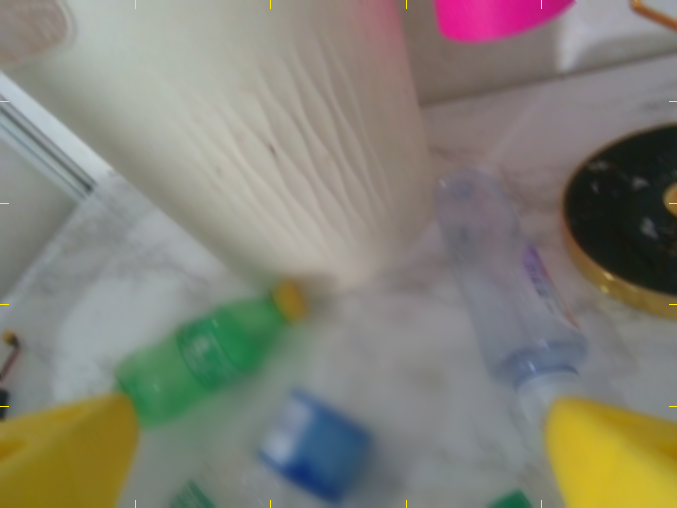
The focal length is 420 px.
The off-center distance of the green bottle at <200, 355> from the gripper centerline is 10.2 cm to the left.
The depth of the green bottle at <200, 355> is 29.9 cm.
